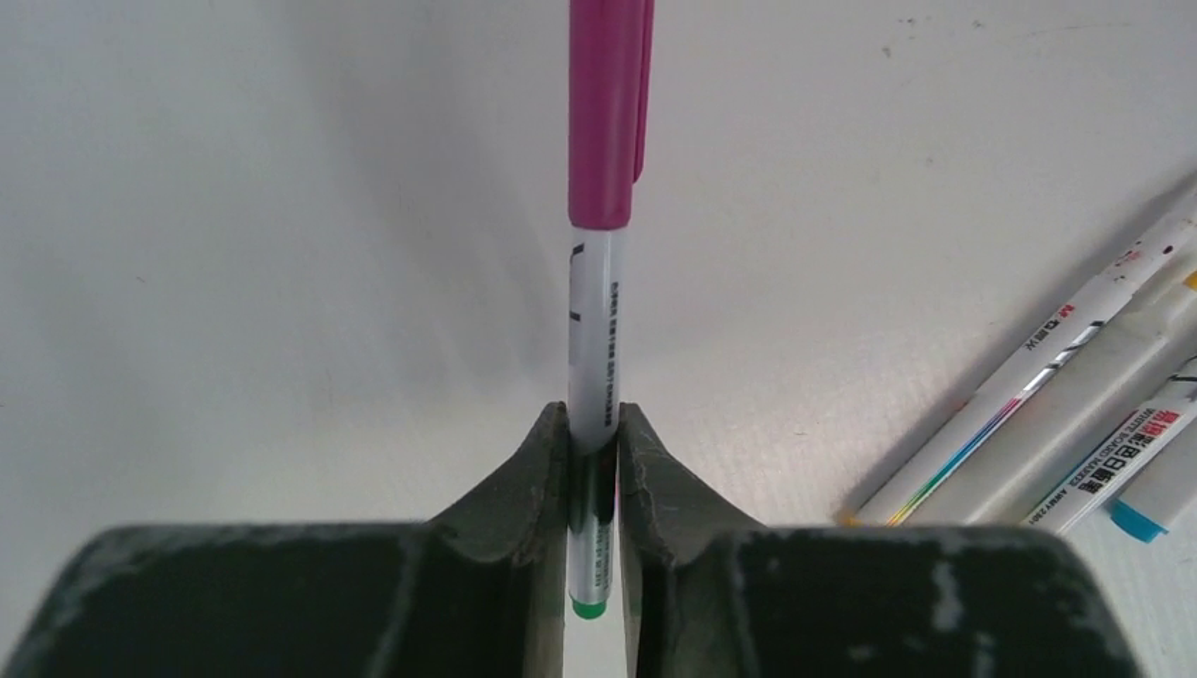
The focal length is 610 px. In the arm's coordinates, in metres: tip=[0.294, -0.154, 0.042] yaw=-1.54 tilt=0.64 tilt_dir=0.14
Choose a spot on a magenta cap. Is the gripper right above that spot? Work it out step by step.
Magenta cap: pixel (600, 41)
Where the gripper would land: (605, 374)
Gap right in the image ≈ 0.005 m
Gap up in the image ≈ 0.074 m
Image right, in the arm's axes = (cos(yaw), sin(yaw)) = (cos(-1.54), sin(-1.54)) = (0.031, -1.000)
Image up, in the arm's axes = (-sin(yaw), cos(yaw)) = (1.000, 0.031)
Move = gap right × image right + gap up × image up = 0.005 × (0.031, -1.000) + 0.074 × (1.000, 0.031) = (0.074, -0.003) m
Target = tip + move = (0.294, -0.154) + (0.074, -0.003) = (0.368, -0.157) m
Length of the move = √(0.074² + (-0.003)²) = 0.074 m
Lined up (within 0.02 m)? 0.074 ≥ 0.02, so no
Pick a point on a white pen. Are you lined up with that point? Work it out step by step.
White pen: pixel (1158, 420)
Where the gripper would land: (605, 374)
Gap right in the image ≈ 0.150 m
Gap up in the image ≈ -0.008 m
Image right, in the arm's axes = (cos(yaw), sin(yaw)) = (cos(-1.54), sin(-1.54)) = (0.031, -1.000)
Image up, in the arm's axes = (-sin(yaw), cos(yaw)) = (1.000, 0.031)
Move = gap right × image right + gap up × image up = 0.150 × (0.031, -1.000) + (-0.008) × (1.000, 0.031) = (-0.003, -0.150) m
Target = tip + move = (0.294, -0.154) + (-0.003, -0.150) = (0.291, -0.304) m
Length of the move = √((-0.003)² + (-0.150)²) = 0.150 m
Lined up (within 0.02 m)? 0.150 ≥ 0.02, so no
